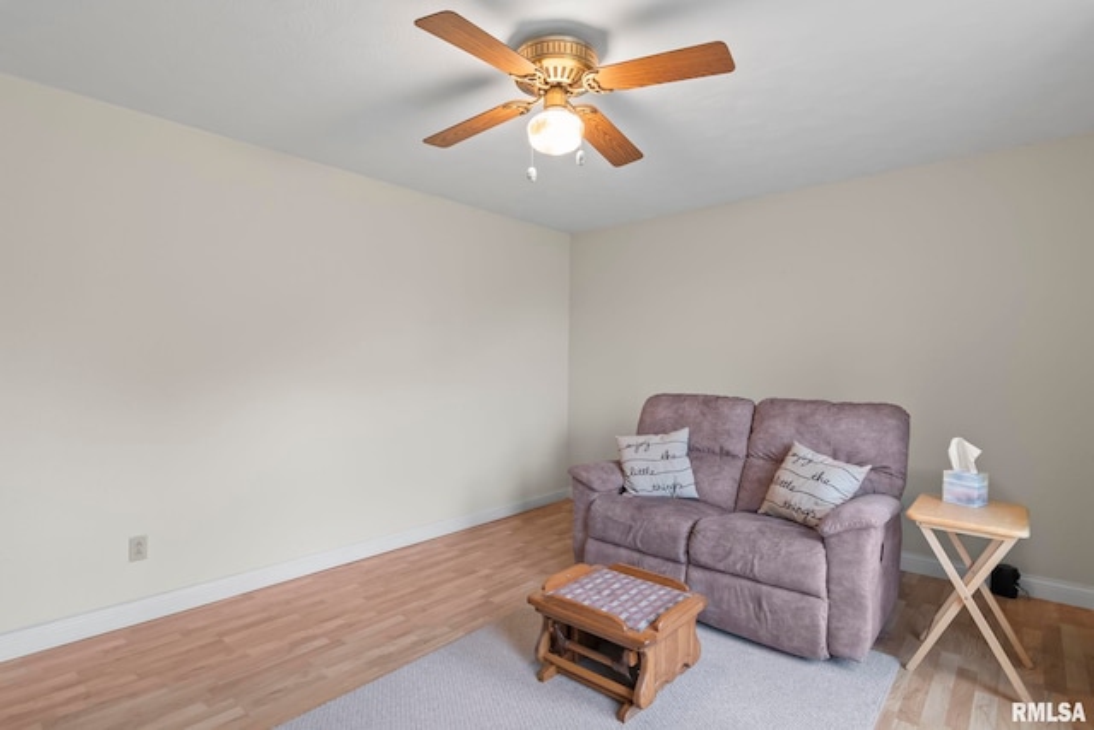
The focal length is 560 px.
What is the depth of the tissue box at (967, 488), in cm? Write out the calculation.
Edge pixels: (941, 488), (988, 488)
Actual size ≈ 19.9 cm
Apparent size = 988 − 941 = 47 px
Depth = focal length × actual size / apparent size = 560 × 19.9 / 47 = 237.1 cm
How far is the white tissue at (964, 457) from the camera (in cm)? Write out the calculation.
Edge pixels: (963, 437), (963, 472)
Actual size ≈ 15.3 cm
Apparent size = 472 − 437 = 35 px
Depth = focal length × actual size / apparent size = 560 × 15.3 / 35 = 244.8 cm
